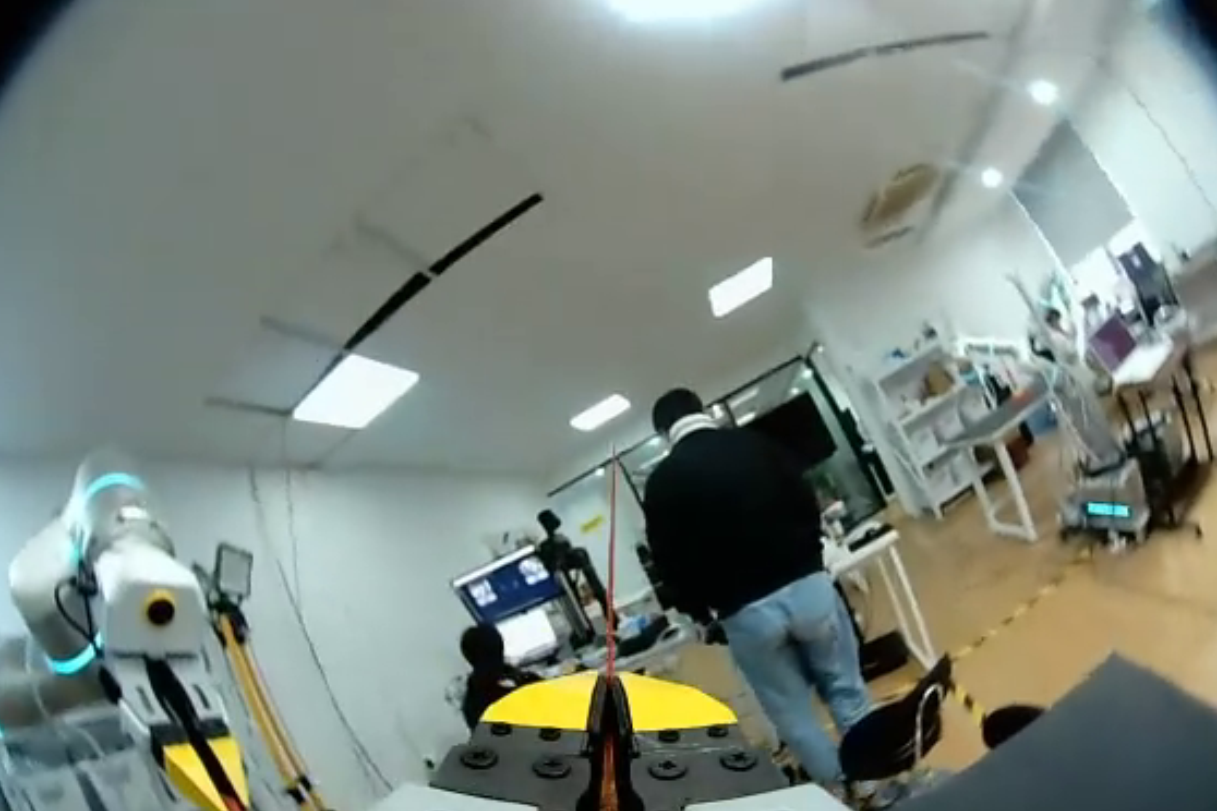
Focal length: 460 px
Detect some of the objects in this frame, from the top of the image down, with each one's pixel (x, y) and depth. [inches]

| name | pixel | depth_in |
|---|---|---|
| white table | [882, 552] | 62.1 |
| computer monitor | [496, 591] | 102.0 |
| computer monitor | [531, 635] | 102.0 |
| black chair | [890, 740] | 33.5 |

